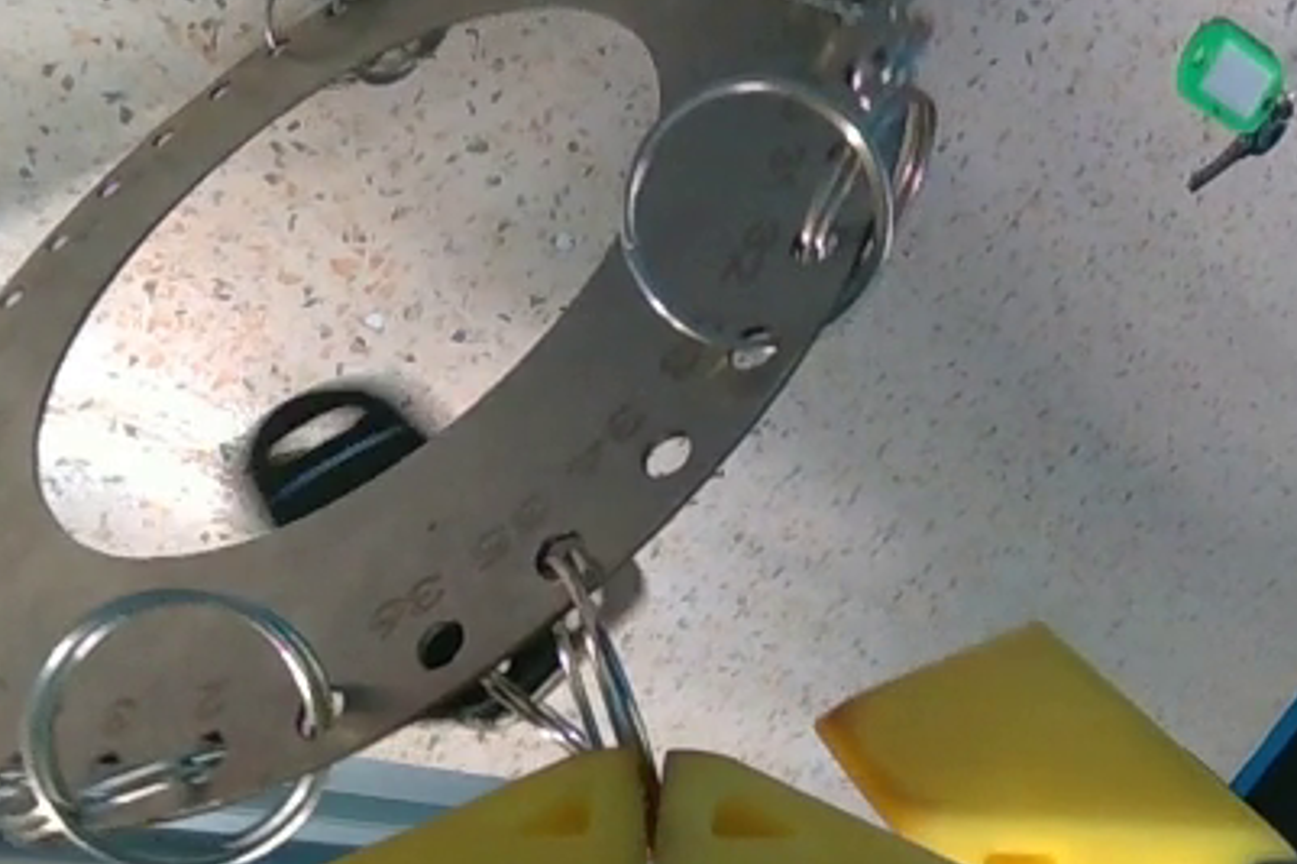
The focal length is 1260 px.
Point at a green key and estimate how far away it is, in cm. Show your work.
Position in the image: (1233, 79)
Endpoints: (1203, 113), (1257, 41)
Apparent span = √((1257 - 1203)² + (113 - 41)²) = 90 px
Physical span ≈ 2.5 cm
Depth = focal length · physical span / apparent span = 1260 · 2.5 / 90 = 35.0 cm
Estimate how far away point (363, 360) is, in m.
0.241
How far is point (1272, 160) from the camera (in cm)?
38.3
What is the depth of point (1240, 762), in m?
0.639
